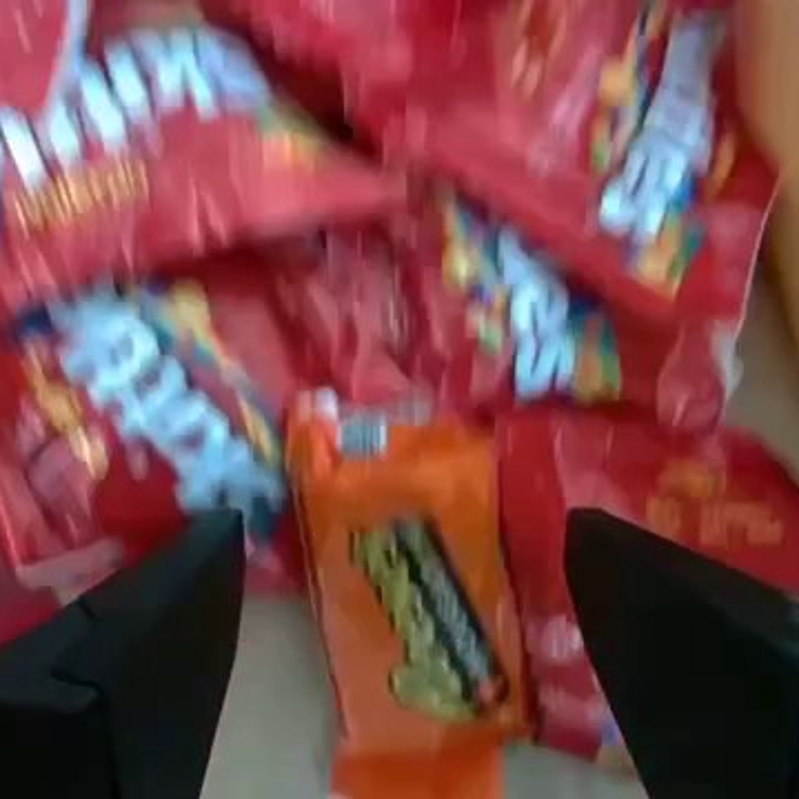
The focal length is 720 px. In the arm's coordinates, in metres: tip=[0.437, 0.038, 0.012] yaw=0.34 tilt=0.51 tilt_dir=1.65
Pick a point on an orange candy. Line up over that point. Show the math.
Orange candy: pixel (405, 582)
Going straight down, the gripper lands at: (408, 526)
Gap right in the picture ≈ -0.001 m
Gap up in the picture ≈ -0.008 m
Picture right, in the arm's axes = (cos(yaw), sin(yaw)) = (cos(0.34), sin(0.34)) = (0.943, 0.333)
Picture up, in the arm's axes = (-sin(yaw), cos(yaw)) = (-0.333, 0.943)
Move = gap right × picture right + gap up × picture up = -0.001 × (0.943, 0.333) + (-0.008) × (-0.333, 0.943) = (0.002, -0.008) m
Goal = tip + move = (0.437, 0.038) + (0.002, -0.008) = (0.439, 0.030) m
Distance to move = √(0.002² + (-0.008)²) = 0.008 m
Lined up to begin with (within 0.02 m)? 0.008 < 0.02, so yes
